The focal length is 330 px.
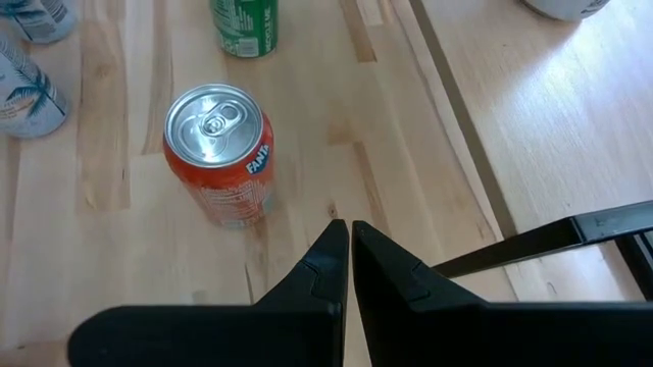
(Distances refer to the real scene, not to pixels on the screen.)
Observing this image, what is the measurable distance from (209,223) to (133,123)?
0.124 m

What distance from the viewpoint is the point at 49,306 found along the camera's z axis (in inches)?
9.74

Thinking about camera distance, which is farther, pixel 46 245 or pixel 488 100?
pixel 46 245

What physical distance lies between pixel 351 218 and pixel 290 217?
56 mm

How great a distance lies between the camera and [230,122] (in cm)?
18.9

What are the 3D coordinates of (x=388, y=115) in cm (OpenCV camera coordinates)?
(6.7, -6.9, 35.1)

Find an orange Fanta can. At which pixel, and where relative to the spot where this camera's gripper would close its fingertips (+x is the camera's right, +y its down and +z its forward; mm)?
(220, 153), offset (-68, -34, 73)

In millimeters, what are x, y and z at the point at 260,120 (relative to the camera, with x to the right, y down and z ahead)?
(-37, -34, 191)

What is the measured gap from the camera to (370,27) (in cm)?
39.4

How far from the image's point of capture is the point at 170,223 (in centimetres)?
28.1

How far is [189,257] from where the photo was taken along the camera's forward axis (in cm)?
27.3

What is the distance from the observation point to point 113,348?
0.116ft

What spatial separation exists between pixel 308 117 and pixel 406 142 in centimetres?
10.3

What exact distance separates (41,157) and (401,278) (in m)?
0.346

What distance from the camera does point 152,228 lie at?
27.8 cm

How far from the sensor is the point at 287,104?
33.9cm

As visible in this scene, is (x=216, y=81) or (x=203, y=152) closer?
(x=203, y=152)

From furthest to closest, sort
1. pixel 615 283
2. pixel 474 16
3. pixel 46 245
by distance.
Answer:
1. pixel 615 283
2. pixel 46 245
3. pixel 474 16
